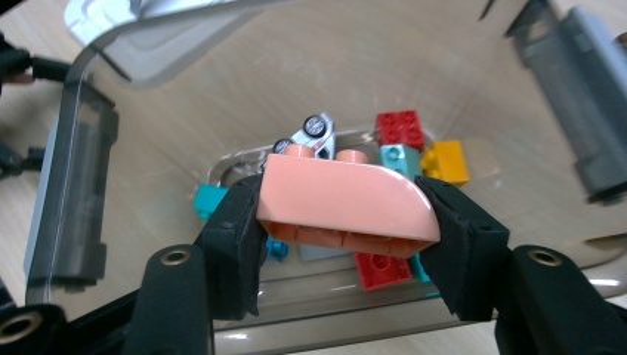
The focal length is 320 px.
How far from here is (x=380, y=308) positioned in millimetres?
107

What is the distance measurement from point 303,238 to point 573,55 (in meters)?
0.144

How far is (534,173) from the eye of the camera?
167mm

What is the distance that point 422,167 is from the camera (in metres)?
0.239

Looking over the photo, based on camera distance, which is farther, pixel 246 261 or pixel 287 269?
pixel 287 269

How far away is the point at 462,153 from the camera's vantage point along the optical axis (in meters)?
0.224

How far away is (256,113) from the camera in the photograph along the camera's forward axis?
0.293 m

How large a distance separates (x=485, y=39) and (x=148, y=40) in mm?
187

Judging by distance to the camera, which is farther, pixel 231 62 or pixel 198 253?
pixel 231 62

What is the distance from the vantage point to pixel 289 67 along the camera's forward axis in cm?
31.0

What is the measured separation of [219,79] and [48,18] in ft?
0.769

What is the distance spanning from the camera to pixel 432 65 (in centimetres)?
29.9

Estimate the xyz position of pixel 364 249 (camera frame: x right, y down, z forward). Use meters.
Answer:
(0.015, 0.021, 0.096)

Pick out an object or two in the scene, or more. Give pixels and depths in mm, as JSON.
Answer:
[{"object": "orange brick", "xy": [447, 161], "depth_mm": 224}, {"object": "salmon-pink curved brick", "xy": [345, 200], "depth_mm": 88}]

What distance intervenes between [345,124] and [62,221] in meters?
0.208

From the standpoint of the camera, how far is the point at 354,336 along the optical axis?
106 millimetres

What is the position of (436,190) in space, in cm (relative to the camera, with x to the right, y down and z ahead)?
(3.5, 0.4, 9.1)

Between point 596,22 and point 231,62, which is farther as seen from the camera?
point 231,62
